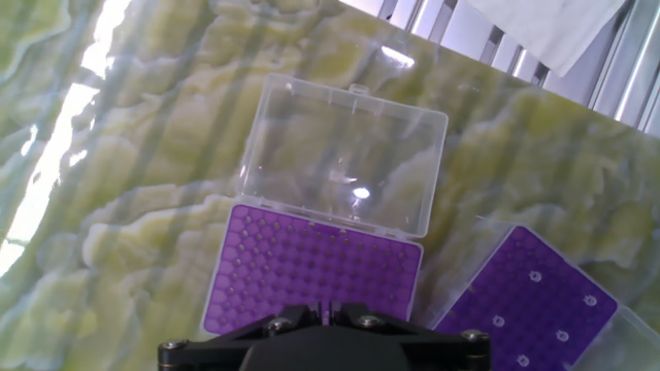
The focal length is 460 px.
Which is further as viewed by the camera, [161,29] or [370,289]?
[161,29]

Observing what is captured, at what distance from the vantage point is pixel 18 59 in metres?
0.33

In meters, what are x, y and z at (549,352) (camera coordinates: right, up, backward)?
(0.131, -0.104, -0.283)

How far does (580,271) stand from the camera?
0.28 meters

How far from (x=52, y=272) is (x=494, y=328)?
298 mm

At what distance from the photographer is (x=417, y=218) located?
33.0cm

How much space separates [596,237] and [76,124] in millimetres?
374

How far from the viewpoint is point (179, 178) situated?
32.9 centimetres

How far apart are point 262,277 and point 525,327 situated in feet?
0.53

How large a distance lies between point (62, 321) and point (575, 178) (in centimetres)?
37.3

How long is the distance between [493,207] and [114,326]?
0.911 feet

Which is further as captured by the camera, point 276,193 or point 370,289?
point 276,193

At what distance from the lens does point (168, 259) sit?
1.074ft

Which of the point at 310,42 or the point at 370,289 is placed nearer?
the point at 370,289

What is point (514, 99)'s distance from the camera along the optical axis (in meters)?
0.33

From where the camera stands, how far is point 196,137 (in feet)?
1.08

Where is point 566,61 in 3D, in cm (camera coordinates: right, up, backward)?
(16.7, 8.5, -33.4)

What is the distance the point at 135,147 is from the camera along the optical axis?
32.9 cm

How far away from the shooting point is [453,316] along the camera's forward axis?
11.16 inches

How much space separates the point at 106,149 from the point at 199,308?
129 mm

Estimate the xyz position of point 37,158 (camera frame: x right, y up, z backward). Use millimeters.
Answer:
(-207, 16, -328)
